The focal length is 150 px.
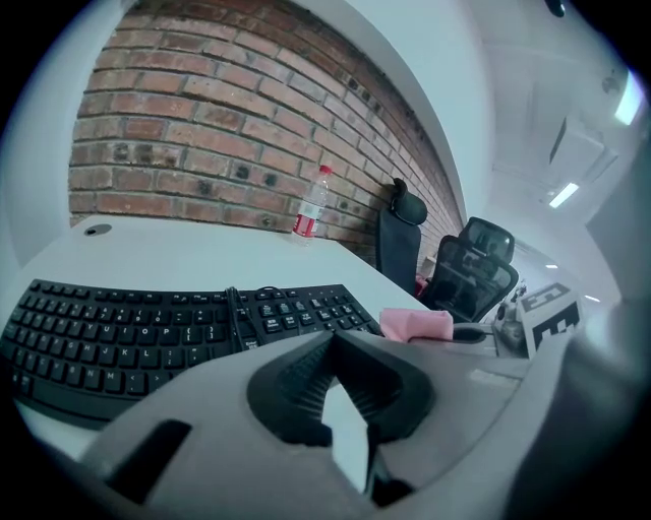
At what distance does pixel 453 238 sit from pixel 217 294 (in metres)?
1.154

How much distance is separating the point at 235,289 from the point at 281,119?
0.439 meters

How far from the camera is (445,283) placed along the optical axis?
2.948 feet

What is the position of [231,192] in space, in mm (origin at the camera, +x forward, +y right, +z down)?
(345, -258, -172)

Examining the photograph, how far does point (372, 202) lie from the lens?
66.2 cm

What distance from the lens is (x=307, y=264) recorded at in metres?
0.342

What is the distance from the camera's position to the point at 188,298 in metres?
0.116

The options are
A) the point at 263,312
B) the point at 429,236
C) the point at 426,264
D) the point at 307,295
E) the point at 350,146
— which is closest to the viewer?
the point at 263,312

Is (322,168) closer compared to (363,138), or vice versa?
(322,168)

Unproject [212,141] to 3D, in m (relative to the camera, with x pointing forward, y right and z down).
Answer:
(0.257, -0.278, -0.275)

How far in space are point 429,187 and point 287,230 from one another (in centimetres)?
101.9

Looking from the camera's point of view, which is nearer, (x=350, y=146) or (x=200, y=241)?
(x=200, y=241)

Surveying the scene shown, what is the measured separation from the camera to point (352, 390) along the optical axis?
0.260 ft

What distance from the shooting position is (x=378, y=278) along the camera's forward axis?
0.416m

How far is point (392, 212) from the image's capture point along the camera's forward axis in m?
0.576

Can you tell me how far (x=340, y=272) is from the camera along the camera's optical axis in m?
0.363

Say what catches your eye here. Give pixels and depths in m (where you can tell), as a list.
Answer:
- keyboard (153, 326)
- cloth (417, 323): 0.162 m

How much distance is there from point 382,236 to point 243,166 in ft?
1.595
